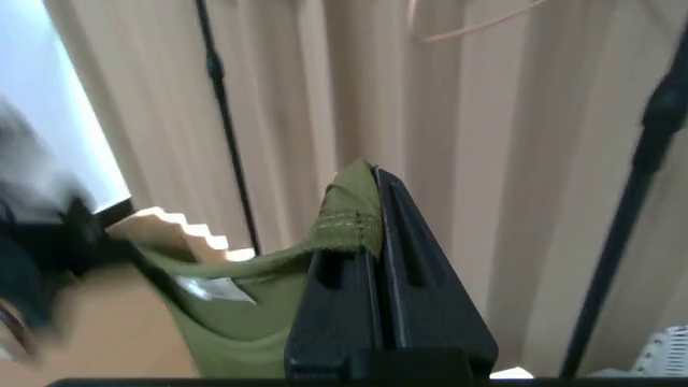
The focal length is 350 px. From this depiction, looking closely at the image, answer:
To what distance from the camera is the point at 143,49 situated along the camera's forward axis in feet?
2.935

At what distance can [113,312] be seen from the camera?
3.950 feet

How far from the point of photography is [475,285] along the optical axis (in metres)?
0.842

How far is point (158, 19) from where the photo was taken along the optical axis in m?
0.812

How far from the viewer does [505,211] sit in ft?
2.284

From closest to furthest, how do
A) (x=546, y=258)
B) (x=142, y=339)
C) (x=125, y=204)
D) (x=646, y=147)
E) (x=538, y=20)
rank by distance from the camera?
(x=646, y=147)
(x=538, y=20)
(x=546, y=258)
(x=142, y=339)
(x=125, y=204)

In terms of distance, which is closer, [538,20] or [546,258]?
[538,20]

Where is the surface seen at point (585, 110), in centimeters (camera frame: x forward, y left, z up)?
(53.1, -37.3, 12.8)

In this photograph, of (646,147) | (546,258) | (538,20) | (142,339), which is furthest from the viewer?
(142,339)

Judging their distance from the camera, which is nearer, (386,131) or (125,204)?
(386,131)

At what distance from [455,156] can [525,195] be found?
0.492 ft

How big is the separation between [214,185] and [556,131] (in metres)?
0.907

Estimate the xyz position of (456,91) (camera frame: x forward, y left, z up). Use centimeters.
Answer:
(59.5, -19.5, 17.3)

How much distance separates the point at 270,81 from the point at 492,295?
699mm

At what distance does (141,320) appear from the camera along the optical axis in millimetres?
1152

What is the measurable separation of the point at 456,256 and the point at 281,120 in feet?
1.642

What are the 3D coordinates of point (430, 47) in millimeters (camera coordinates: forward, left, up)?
(577, -146, 241)

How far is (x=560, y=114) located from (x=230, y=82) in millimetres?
695

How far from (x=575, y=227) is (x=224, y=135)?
2.724 ft

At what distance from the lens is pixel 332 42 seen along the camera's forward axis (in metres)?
0.623

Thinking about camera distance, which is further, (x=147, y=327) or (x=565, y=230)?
(x=147, y=327)

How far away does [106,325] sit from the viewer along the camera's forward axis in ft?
3.792

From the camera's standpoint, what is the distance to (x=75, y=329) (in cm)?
116.5
